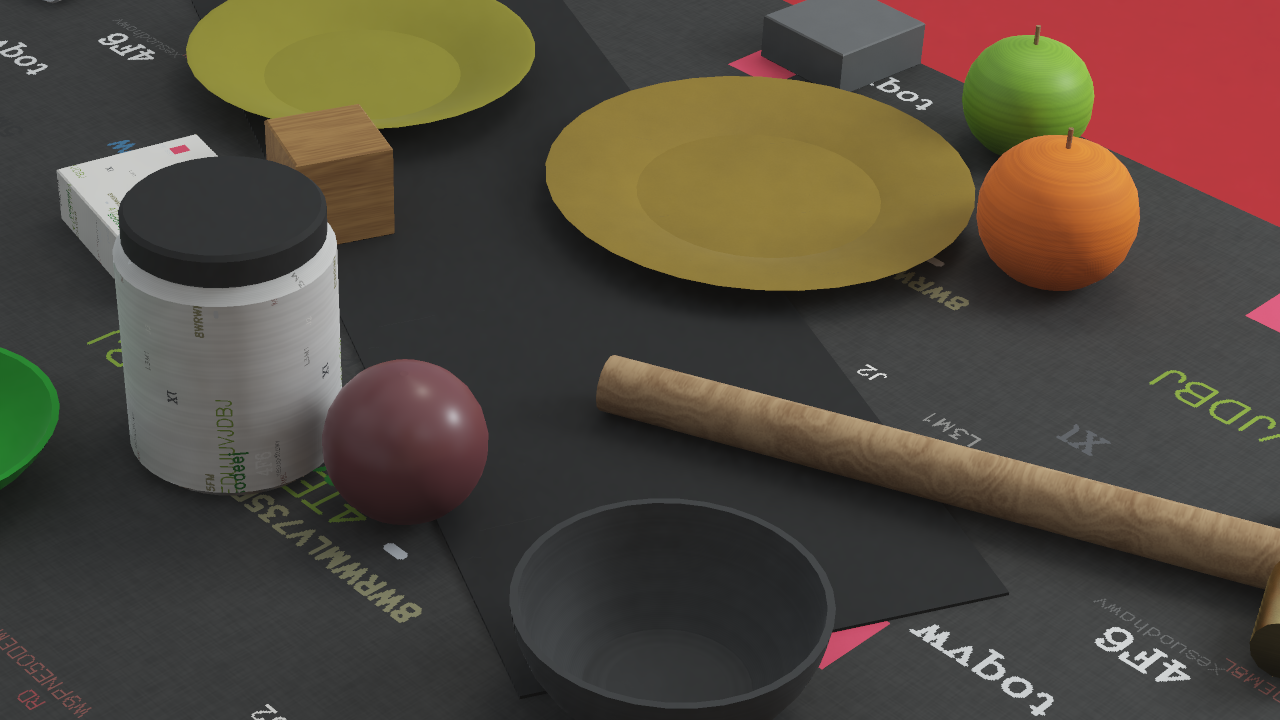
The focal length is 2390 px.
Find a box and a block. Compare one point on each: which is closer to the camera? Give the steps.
Box: at (842, 41), depth ≈ 130.1 cm
Block: at (340, 167), depth ≈ 112.7 cm
Depths: 112.7 < 130.1
Closer: block
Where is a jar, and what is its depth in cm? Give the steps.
Position in the image: (228, 323)
Opposite edges: (218, 156), (240, 494)
Size in pixels = √((240 - 218)² + (494 - 156)²) = 339 px
Real size ≈ 13.9 cm
Distance = focal length · real size / size in pixels = 2390 · 13.9 / 339 = 98.0 cm
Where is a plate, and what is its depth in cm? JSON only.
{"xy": [760, 183], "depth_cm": 120.9}
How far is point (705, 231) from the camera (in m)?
1.17
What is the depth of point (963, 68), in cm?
302.2
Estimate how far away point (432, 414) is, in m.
0.94
